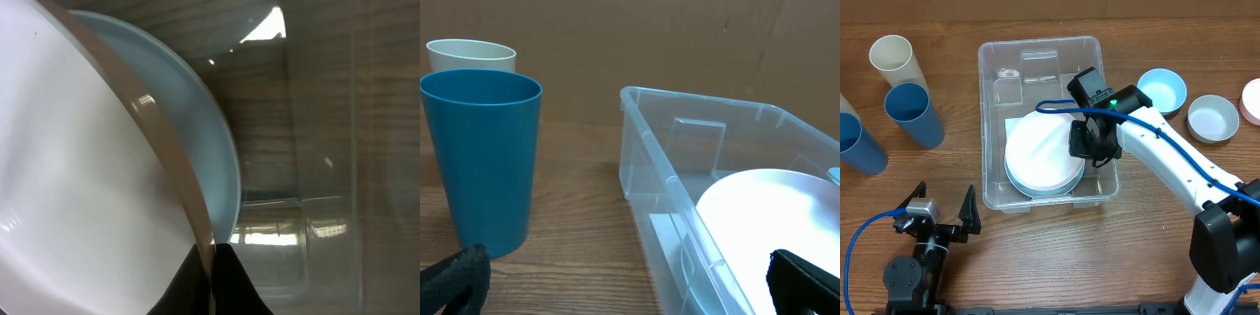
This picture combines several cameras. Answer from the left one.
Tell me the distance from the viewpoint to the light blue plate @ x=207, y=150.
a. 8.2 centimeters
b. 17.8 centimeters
b
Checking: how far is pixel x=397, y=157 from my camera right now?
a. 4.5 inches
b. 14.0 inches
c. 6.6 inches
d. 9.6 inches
c
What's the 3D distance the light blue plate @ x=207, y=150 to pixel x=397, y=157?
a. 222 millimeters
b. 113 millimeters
b
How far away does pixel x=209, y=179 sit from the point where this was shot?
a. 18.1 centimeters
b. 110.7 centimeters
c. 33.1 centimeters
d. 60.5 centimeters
a
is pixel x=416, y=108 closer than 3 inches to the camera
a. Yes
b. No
b
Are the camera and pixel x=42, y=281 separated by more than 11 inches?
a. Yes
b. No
b
